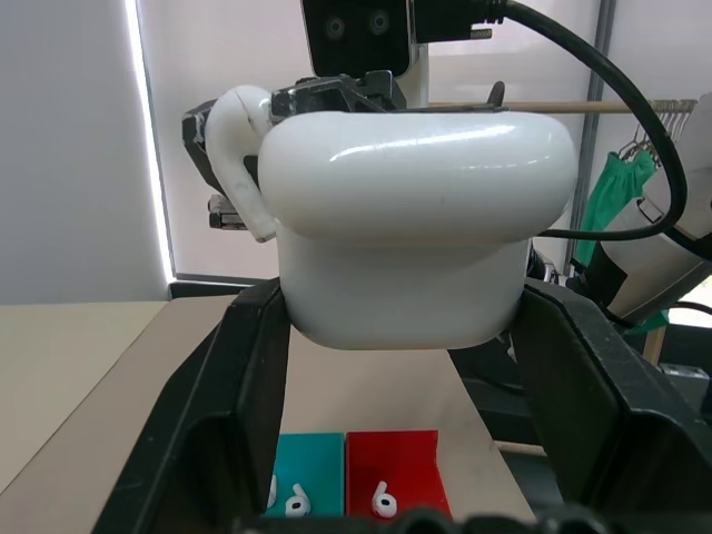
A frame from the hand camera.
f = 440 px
the case @ column 412, row 223 depth value: 7.1 cm.
the spot at column 138, row 81 depth value: 112.9 cm.
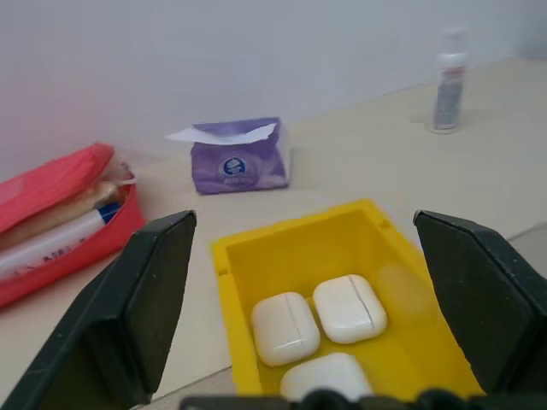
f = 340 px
the glossy yellow bin @ column 390, row 248 depth value: 20.1 cm.
the spot at column 77, row 213 depth value: 33.7 cm.
